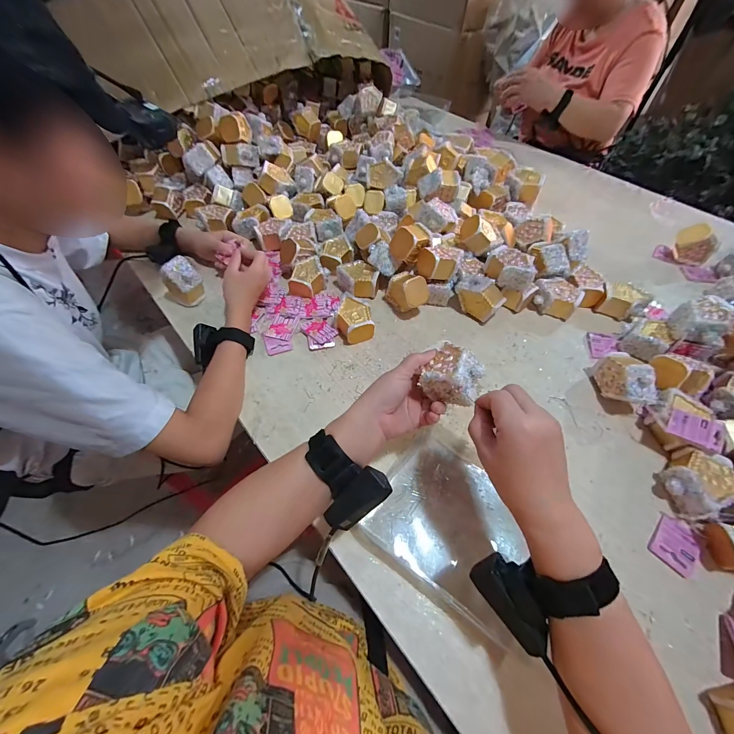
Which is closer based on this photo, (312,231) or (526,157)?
(312,231)

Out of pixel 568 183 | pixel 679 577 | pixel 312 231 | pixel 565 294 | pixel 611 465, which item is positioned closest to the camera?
pixel 679 577

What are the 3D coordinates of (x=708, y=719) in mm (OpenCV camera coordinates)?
(338, 348, 312)

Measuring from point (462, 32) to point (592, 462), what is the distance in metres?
2.14

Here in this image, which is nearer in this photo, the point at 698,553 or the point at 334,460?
the point at 334,460

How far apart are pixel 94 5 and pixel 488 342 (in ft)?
3.42

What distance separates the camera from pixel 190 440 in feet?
1.41

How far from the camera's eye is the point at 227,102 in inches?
32.93

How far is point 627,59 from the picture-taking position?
0.86 meters

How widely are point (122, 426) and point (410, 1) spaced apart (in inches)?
100.36

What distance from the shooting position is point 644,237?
75.6 cm

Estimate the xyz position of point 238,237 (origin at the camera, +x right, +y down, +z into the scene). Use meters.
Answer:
(-0.258, -0.259, 0.631)

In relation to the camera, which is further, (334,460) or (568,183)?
(568,183)

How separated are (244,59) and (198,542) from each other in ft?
3.31

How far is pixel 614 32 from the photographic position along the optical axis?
2.821 ft

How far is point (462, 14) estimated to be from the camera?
5.001 feet

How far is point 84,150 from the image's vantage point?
15.10 inches

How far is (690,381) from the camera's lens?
464 mm

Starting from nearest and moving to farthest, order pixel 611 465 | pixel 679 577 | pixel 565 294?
pixel 679 577 → pixel 611 465 → pixel 565 294

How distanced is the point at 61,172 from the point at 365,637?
67.2 centimetres

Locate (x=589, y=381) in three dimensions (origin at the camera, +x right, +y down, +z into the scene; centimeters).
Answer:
(36.8, 2.5, 52.2)

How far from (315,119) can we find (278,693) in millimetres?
1142

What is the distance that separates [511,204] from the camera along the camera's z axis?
0.75 metres
